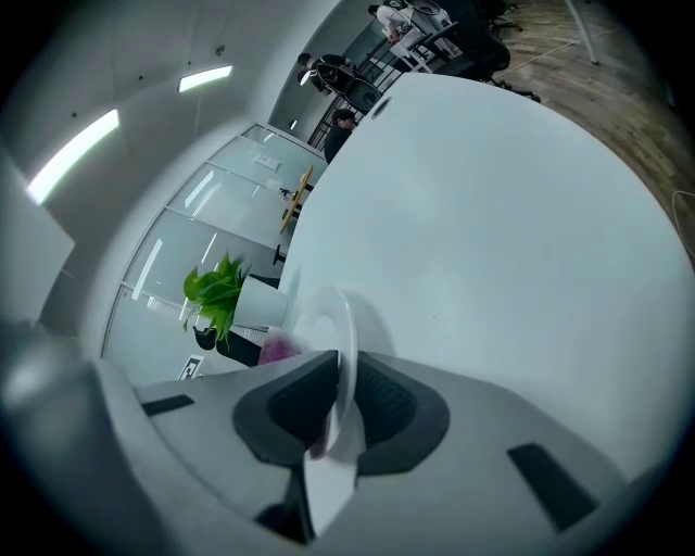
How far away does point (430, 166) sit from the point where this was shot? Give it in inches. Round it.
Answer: 4
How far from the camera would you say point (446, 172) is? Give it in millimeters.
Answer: 97
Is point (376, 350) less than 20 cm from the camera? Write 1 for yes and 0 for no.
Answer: 1
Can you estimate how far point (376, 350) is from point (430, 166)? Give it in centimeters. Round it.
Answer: 15
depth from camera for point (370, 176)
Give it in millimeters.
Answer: 199
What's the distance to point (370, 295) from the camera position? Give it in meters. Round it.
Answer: 0.13
